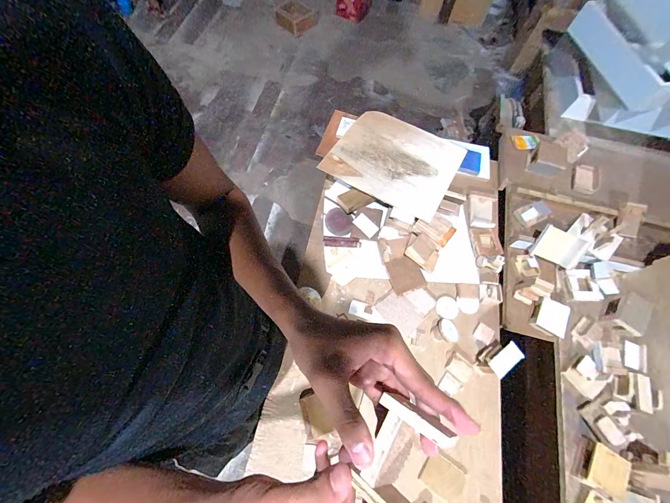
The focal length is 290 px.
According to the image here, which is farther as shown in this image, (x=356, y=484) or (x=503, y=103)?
(x=503, y=103)

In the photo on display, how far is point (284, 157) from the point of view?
5.981 feet

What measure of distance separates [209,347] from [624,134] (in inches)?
50.29

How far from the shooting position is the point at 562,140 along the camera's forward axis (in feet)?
2.84

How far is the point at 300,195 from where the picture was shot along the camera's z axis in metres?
1.78

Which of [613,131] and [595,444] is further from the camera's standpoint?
[613,131]

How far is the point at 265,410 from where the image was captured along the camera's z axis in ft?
2.08

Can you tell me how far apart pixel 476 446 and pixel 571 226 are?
62.3cm

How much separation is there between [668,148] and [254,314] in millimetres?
1309

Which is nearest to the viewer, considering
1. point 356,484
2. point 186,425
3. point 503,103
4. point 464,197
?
point 356,484

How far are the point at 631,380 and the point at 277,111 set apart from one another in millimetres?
2151

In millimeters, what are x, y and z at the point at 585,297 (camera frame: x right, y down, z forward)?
(620, 113, 719)

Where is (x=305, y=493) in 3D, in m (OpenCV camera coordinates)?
(-0.021, 0.169, 0.202)

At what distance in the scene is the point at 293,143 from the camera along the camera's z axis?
1.86m

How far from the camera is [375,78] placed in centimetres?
215.6

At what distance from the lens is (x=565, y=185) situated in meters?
0.81

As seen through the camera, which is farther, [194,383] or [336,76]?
[336,76]

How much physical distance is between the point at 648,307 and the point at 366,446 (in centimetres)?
85.1

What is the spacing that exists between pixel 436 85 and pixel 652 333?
1973mm

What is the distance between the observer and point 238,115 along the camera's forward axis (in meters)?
1.91

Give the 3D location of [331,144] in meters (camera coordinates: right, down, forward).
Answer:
(-0.012, -0.328, 0.890)

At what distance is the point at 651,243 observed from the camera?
782 millimetres

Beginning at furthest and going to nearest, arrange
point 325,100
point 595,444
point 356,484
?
point 325,100 → point 595,444 → point 356,484
